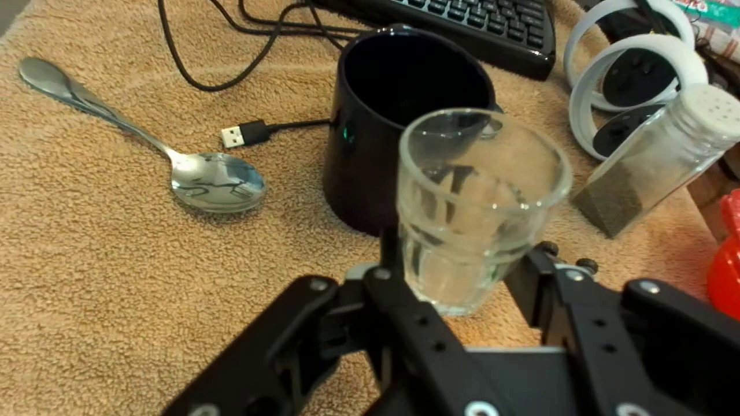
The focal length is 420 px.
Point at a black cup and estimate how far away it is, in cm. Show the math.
Position in the image: (409, 75)
Endpoints: (324, 191), (450, 41)
Apparent size = √((450 - 324)² + (191 - 41)²) = 196 px
Physical size ≈ 11.5 cm
Distance from the camera = focal length × physical size / apparent size = 420 × 11.5 / 196 = 24.6 cm
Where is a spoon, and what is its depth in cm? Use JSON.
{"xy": [217, 181], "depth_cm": 24.5}
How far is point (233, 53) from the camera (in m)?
0.331
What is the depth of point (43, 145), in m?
0.250
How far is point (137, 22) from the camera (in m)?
0.328
